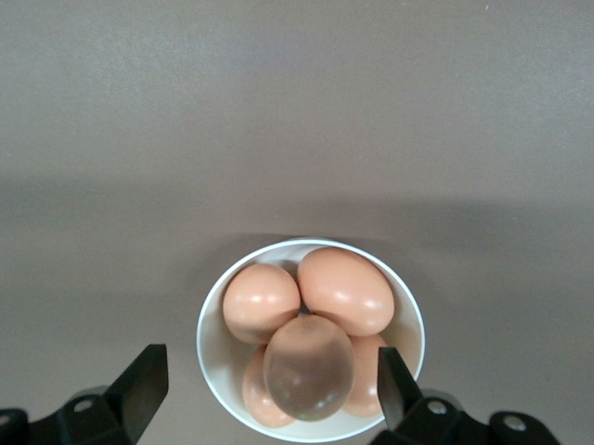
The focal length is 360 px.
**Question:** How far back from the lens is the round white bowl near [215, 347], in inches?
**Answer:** 7.7 inches

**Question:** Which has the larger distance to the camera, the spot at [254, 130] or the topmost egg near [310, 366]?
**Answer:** The spot at [254, 130]

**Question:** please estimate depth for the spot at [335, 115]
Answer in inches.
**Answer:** 8.0 inches

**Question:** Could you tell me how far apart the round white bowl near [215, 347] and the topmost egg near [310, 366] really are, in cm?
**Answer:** 6.5 centimeters

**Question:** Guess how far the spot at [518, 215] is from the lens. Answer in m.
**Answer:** 0.214 meters

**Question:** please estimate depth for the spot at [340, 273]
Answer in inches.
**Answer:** 7.1 inches

